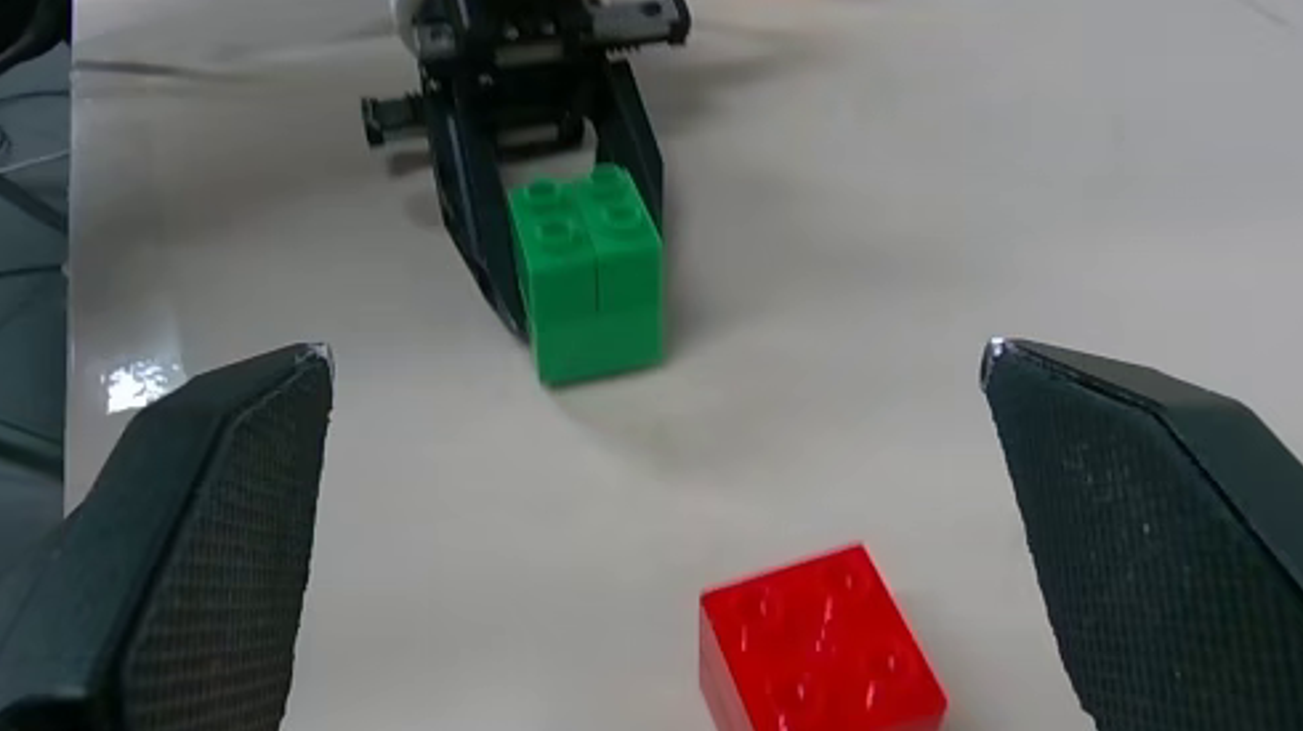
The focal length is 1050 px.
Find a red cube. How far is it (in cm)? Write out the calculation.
Position in the image: (823, 695)
Edge pixels: (715, 720), (919, 649)
Apparent span = √((919 − 715)² + (720 − 649)²) = 216 px
Actual span ≈ 3.8 cm
Distance from the camera = focal length × actual span ÷ apparent span = 1050 × 3.8 ÷ 216 = 18.5 cm
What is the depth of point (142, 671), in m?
0.06
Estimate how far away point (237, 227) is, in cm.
31.5
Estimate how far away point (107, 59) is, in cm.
37.9
